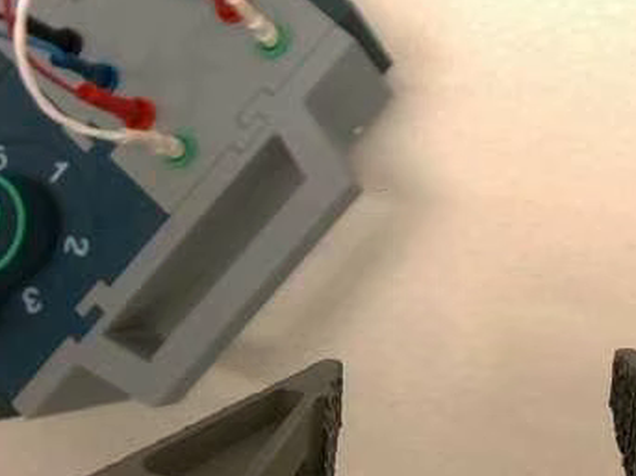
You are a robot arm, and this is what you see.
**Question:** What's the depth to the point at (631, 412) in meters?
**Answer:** 0.126

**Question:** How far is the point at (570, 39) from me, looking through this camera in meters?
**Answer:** 0.357

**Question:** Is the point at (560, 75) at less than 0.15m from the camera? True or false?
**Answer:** False.

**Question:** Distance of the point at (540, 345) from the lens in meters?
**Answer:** 0.347

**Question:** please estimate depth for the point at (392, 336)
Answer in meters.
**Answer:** 0.369

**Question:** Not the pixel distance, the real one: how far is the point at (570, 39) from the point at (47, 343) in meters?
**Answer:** 0.263

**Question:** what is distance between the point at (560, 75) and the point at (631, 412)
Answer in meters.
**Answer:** 0.261

